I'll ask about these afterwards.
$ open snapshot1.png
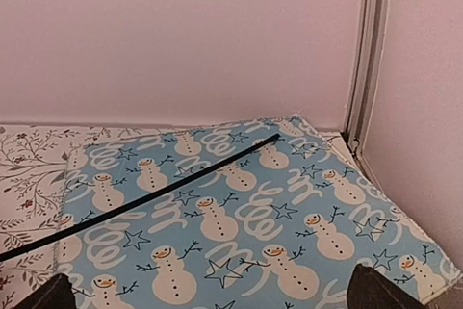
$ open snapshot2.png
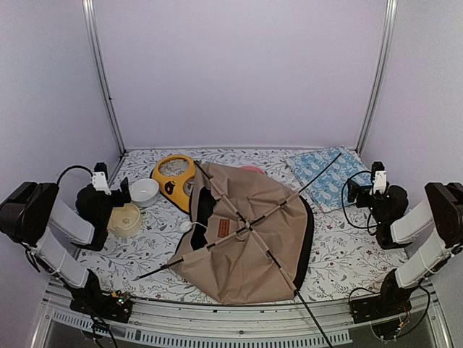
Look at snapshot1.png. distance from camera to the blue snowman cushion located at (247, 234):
0.286m
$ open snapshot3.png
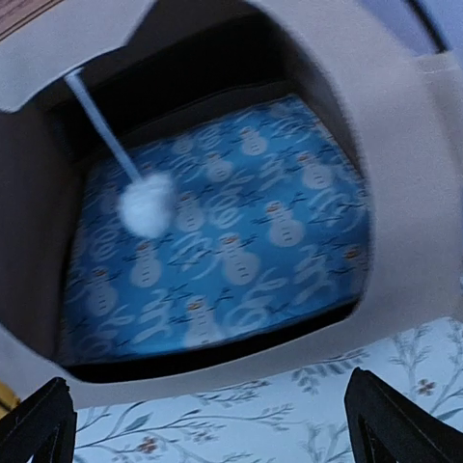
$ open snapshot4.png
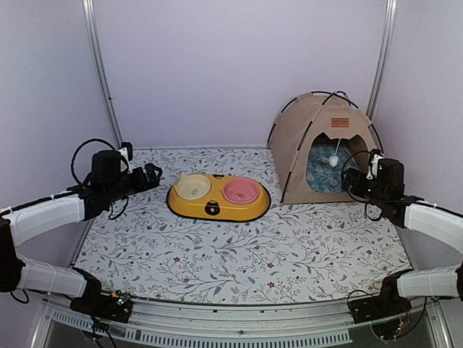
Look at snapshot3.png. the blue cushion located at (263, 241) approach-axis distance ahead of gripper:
0.208m
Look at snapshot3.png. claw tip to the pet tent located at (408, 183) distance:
0.130m
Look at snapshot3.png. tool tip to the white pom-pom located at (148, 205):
0.124m
